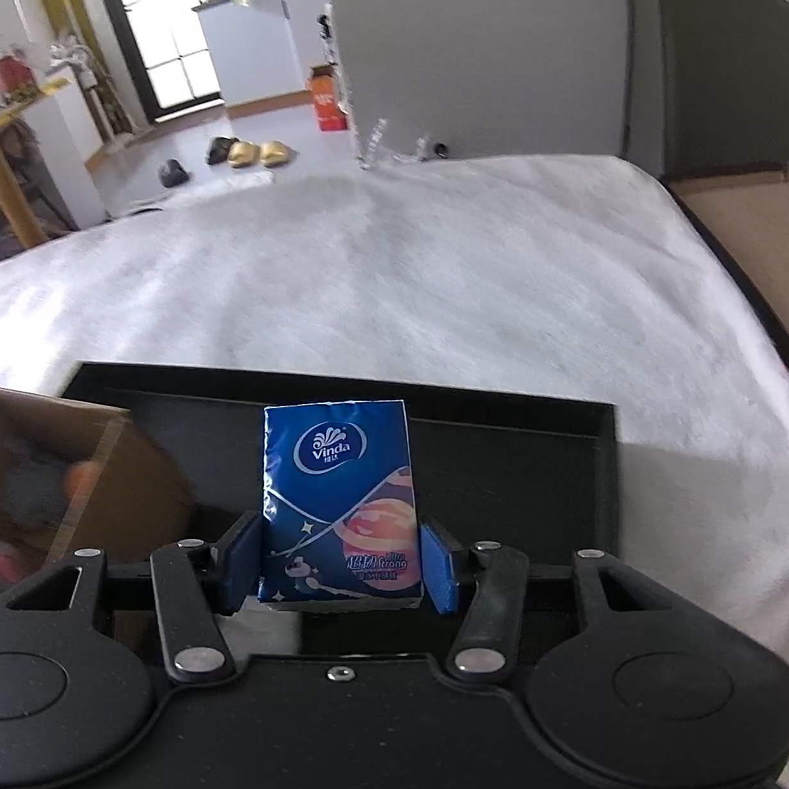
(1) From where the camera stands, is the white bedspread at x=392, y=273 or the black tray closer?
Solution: The black tray.
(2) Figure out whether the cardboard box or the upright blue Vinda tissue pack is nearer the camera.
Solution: The upright blue Vinda tissue pack.
